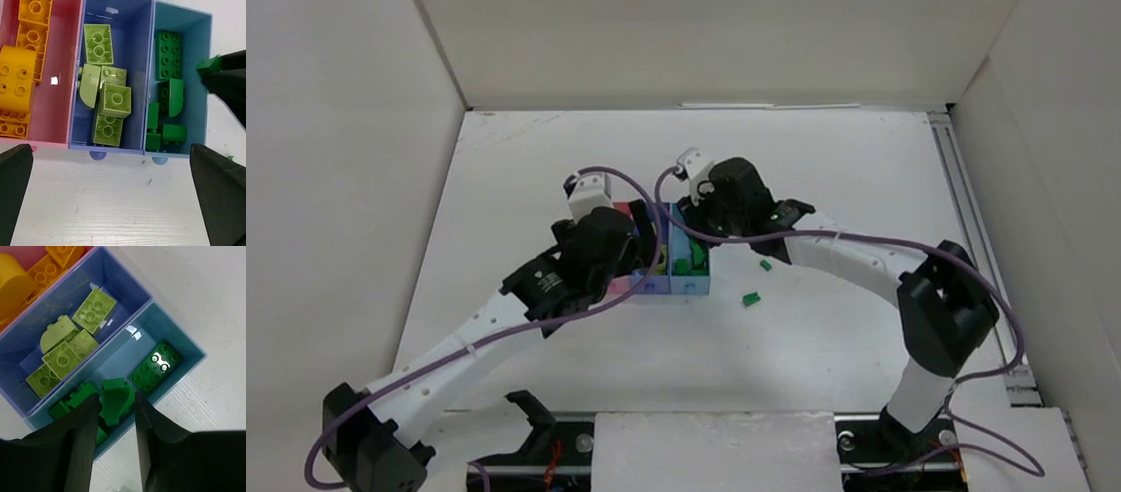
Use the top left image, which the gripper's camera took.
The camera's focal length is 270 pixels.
Input: Along the approach axis, how far is the light blue bin at [199, 100] ahead of the jaws? Roughly is fine.
Output: 0.13m or so.
Input: Along the approach axis, how far is the purple-blue bin at [138, 42] ahead of the jaws? Roughly is fine.
Output: 0.18m or so.
Input: Give me the side offset to the purple-blue bin at [138, 42], measured from the fingertips. Roughly is fine.
Output: 0.03m right, roughly.
Input: How far must I translate sideways so my jaws align with the light blue bin at [199, 100]? Roughly is fine.
Output: 0.10m right, approximately.
